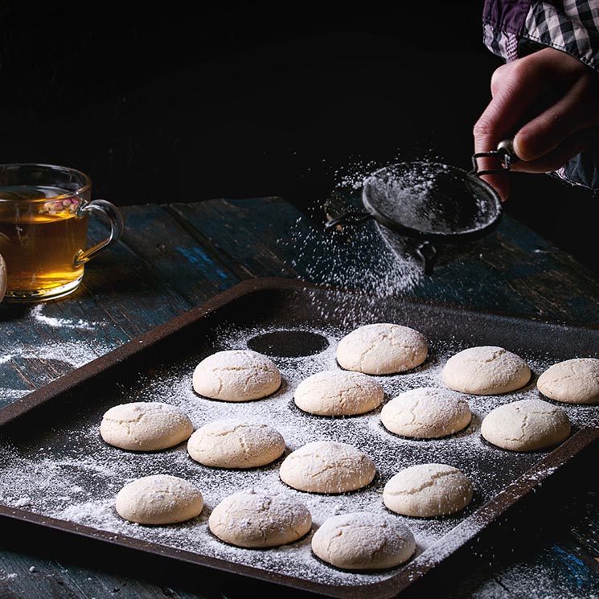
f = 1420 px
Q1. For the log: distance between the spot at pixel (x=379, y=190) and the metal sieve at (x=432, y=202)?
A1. 32 mm

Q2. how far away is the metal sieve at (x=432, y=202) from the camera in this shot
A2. 829 mm

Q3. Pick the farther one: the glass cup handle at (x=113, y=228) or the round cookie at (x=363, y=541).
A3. the glass cup handle

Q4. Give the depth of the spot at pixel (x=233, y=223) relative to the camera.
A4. 1070 mm

